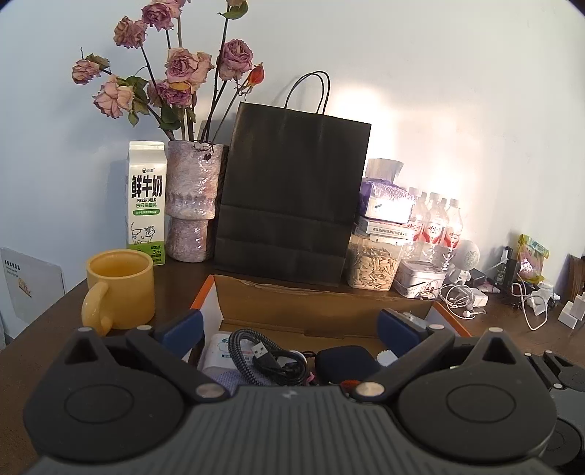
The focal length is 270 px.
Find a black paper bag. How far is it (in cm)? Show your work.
Position in the image: (295, 167)
Edges: (276, 279), (304, 112)
Apparent span = √((304 - 276)² + (279 - 112)²) = 169 px
True span ≈ 32.7 cm
Depth = focal length · true span / apparent span = 270 · 32.7 / 169 = 52.2 cm
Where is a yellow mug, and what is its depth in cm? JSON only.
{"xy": [123, 309], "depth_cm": 28.2}
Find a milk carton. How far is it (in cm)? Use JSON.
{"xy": [147, 160], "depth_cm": 41.8}
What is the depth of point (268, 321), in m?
0.362
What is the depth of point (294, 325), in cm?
36.6
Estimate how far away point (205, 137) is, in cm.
45.9
